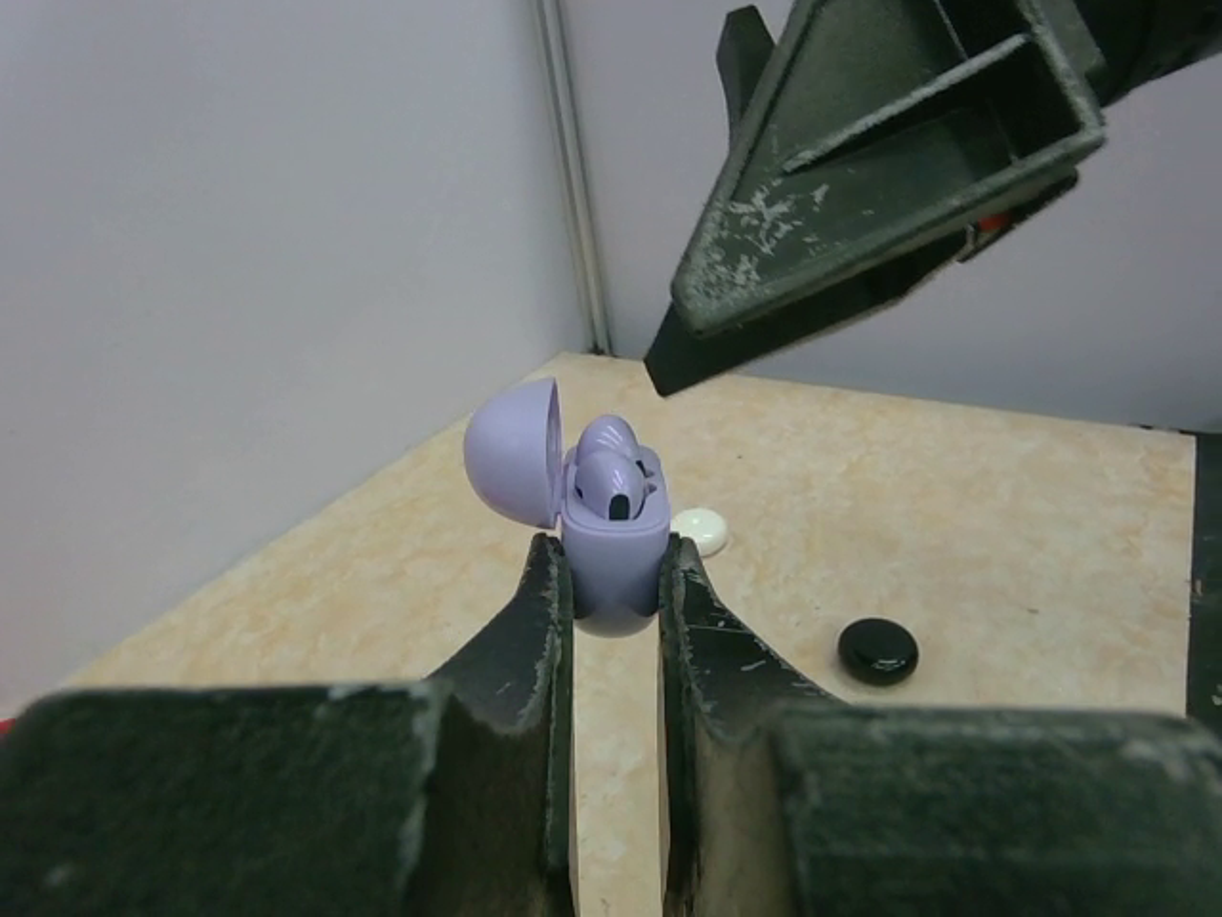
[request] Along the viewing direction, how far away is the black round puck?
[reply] 46.0 cm
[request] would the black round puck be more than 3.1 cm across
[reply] yes
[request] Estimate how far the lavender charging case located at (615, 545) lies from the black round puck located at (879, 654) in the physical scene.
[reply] 38.3 cm
